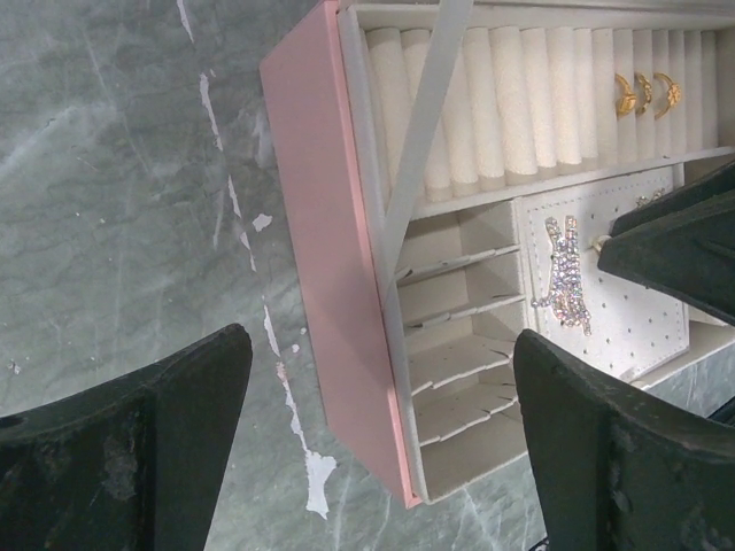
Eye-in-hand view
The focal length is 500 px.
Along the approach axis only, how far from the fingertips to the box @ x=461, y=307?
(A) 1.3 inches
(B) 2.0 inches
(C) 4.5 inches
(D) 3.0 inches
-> (A) 1.3 inches
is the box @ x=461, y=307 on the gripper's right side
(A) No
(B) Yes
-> (B) Yes
